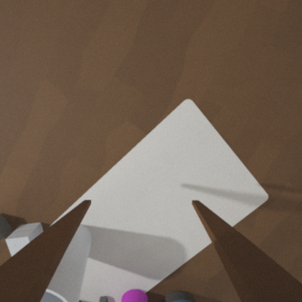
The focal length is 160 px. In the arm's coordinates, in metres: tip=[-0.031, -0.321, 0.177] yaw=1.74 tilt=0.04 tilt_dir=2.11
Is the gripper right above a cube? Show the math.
Cube: at (23, 236)
Spot straight below the gripper: (139, 171)
Error right in the picture ≈ -0.156 m
Error up in the picture ≈ -0.080 m
Picture right, in the arm's axes = (cos(yaw), sin(yaw)) = (cos(1.74), sin(1.74)) = (-0.168, 0.986)
Picture up, in the arm's axes = (-sin(yaw), cos(yaw)) = (-0.986, -0.168)
Move = error right * picture right + error up * picture up = -0.156 * (-0.168, 0.986) + (-0.080) * (-0.986, -0.168) = (0.105, -0.140) m
Goal = tip + move = (-0.031, -0.321) + (0.105, -0.140) = (0.074, -0.461) m
Length of the move = sqrt(0.105^2 + (-0.140)^2) = 0.175 m
Lined up (within 0.02 m)? 0.175 >= 0.02, so no
